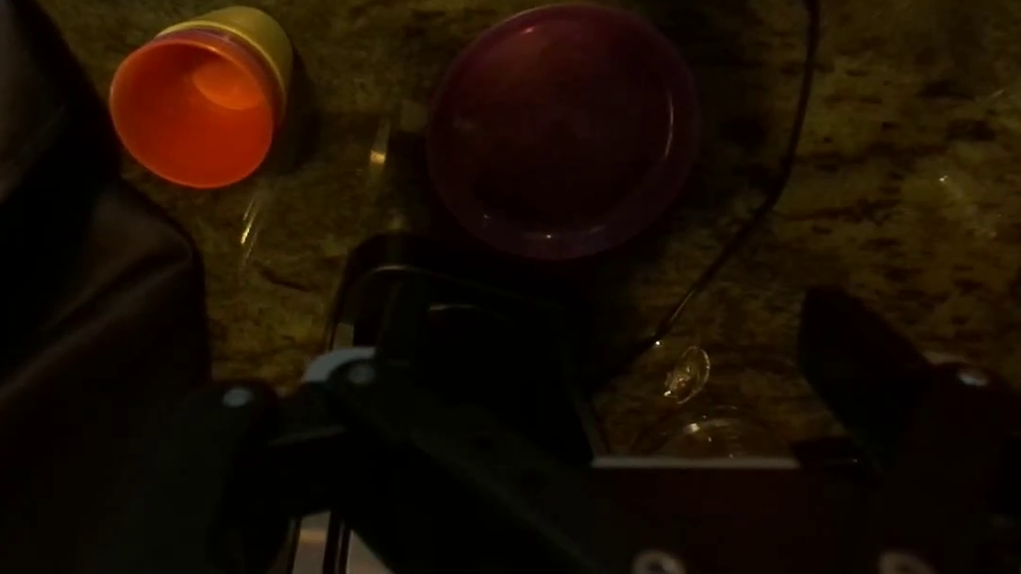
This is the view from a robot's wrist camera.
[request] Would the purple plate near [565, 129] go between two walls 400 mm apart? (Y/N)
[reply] Y.
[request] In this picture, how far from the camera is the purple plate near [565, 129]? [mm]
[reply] 489 mm.
